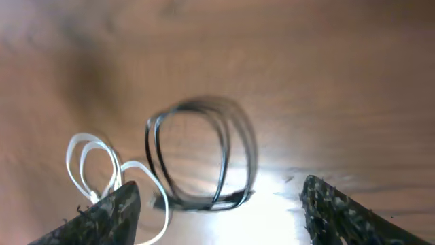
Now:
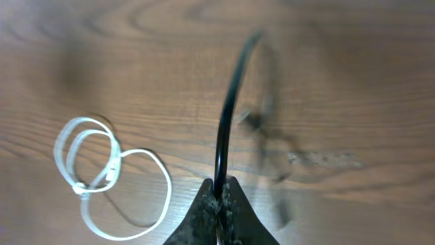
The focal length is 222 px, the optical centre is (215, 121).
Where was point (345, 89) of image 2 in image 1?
[350, 95]
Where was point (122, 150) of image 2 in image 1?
[121, 163]
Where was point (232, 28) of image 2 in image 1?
[210, 25]
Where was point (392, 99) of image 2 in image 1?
[415, 106]
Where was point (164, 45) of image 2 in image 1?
[142, 53]
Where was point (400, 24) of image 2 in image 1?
out of view
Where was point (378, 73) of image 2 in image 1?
[396, 73]
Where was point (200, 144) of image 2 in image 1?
[191, 159]
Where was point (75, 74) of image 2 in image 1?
[69, 89]
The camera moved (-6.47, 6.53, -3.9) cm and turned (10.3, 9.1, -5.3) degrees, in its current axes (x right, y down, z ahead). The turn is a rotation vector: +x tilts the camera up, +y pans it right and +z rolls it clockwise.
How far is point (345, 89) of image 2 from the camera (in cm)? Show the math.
In image 1: (350, 95)
Lens distortion: small
Corrected for the turn = (350, 95) rotated by (-10.3, -9.1, 5.3) degrees = (305, 146)
Parallax in y = 146 - 89 = 57 px
Pixels from centre = 146 - 121 = 25 px
Depth = (focal length * move down - pixels from centre * move ahead) / parallax = (222 * 6.53 - 25 * (-3.9)) / 57 = (1449.66 - (-97.5)) / 57 = 1547.16 / 57 = 27.1 cm
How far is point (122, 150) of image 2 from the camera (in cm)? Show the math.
In image 1: (121, 163)
Lens distortion: small
Corrected for the turn = (121, 163) rotated by (-10.3, -9.1, 5.3) degrees = (63, 200)
Parallax in x = 63 - 122 = -59 px
Pixels from centre = 63 - 215 = -152 px
Depth = (focal length * move right - pixels from centre * move ahead) / parallax = (222 * (-6.47) - (-152) * (-3.9)) / (-59) = (-1436.34 - 592.8) / (-59) = -2029.14 / (-59) = 34.4 cm
